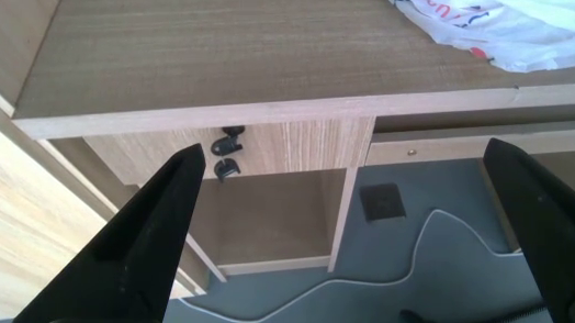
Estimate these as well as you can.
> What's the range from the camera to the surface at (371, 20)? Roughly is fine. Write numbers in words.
Thirty-five centimetres.
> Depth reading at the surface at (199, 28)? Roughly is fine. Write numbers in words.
Thirty-five centimetres.
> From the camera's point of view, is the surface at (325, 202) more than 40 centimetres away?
Yes.
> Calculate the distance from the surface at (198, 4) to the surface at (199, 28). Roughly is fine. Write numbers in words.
Four centimetres.
